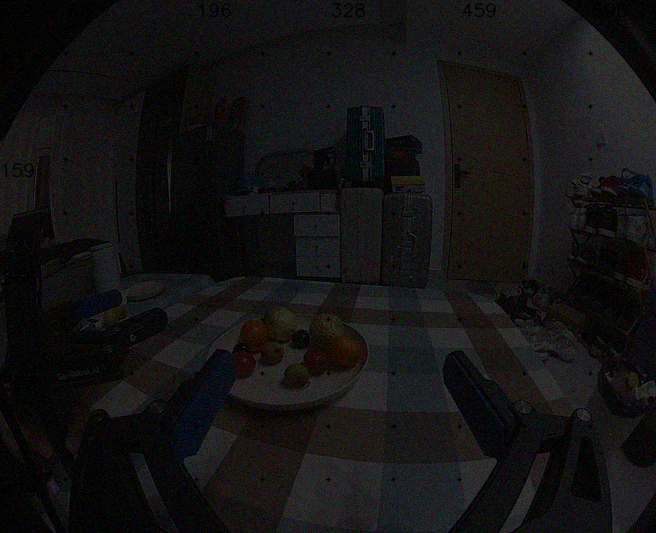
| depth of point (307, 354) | 29.0 cm |
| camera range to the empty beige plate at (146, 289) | 77.0 cm |
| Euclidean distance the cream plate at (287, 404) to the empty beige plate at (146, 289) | 91.2 cm |
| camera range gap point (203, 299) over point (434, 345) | 17.1 cm |
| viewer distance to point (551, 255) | 169.0 cm |
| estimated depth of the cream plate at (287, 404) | 20.4 cm |
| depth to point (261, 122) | 209.0 cm |
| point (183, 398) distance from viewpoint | 6.8 cm |
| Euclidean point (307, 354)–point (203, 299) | 36.1 cm |
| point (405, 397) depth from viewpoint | 24.6 cm |
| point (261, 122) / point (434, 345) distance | 262.9 cm |
